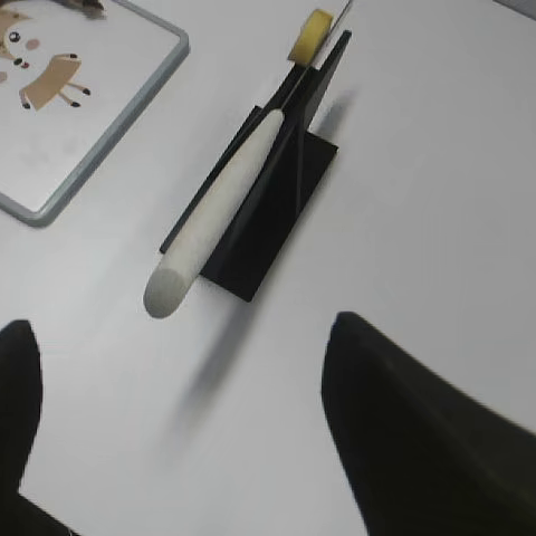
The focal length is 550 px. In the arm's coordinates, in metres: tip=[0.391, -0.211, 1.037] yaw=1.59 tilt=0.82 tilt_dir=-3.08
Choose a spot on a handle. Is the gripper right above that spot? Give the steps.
Handle: pixel (217, 211)
Spot straight below the gripper: (196, 436)
Gap right in the image ≈ 0.013 m
Gap up in the image ≈ 0.095 m
Image right, in the arm's axes = (cos(yaw), sin(yaw)) = (cos(1.59), sin(1.59)) = (-0.019, 1.000)
Image up, in the arm's axes = (-sin(yaw), cos(yaw)) = (-1.000, -0.019)
Move = gap right · image right + gap up · image up = 0.013 · (-0.019, 1.000) + 0.095 · (-1.000, -0.019) = (-0.095, 0.011) m
New position = tip + move = (0.391, -0.211) + (-0.095, 0.011) = (0.296, -0.200) m
Length of the move = √((-0.095)² + 0.011²) = 0.096 m
Lined up (within 0.02 m)? 0.096 ≥ 0.02, so no
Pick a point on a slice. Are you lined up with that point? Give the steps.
Slice: pixel (314, 34)
Spot straight below the gripper: (196, 436)
Gap right in the image ≈ 0.073 m
Gap up in the image ≈ 0.212 m
Image right, in the arm's axes = (cos(yaw), sin(yaw)) = (cos(1.59), sin(1.59)) = (-0.019, 1.000)
Image up, in the arm's axes = (-sin(yaw), cos(yaw)) = (-1.000, -0.019)
Move = gap right · image right + gap up · image up = 0.073 · (-0.019, 1.000) + 0.212 · (-1.000, -0.019) = (-0.213, 0.069) m
New position = tip + move = (0.391, -0.211) + (-0.213, 0.069) = (0.178, -0.142) m
Length of the move = √((-0.213)² + 0.069²) = 0.224 m
Lined up (within 0.02 m)? 0.224 ≥ 0.02, so no
